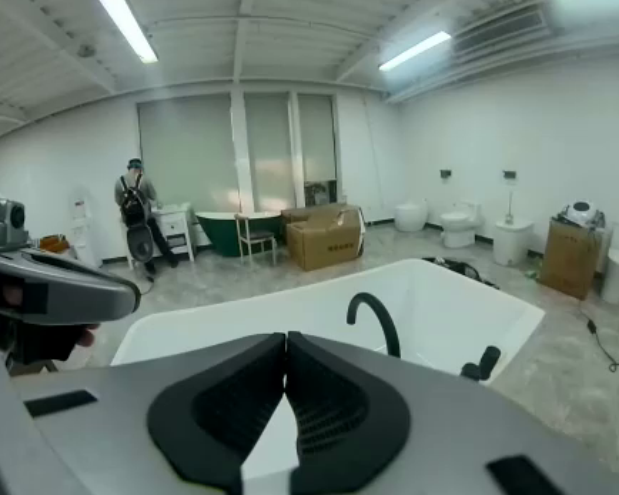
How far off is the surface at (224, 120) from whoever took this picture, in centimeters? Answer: 314.7cm
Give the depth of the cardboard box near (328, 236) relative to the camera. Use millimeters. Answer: 2537mm
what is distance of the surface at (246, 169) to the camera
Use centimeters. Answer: 345.4cm
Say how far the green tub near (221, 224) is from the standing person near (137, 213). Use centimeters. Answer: 111.5cm
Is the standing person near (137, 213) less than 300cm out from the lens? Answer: Yes
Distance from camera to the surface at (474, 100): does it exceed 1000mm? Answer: Yes
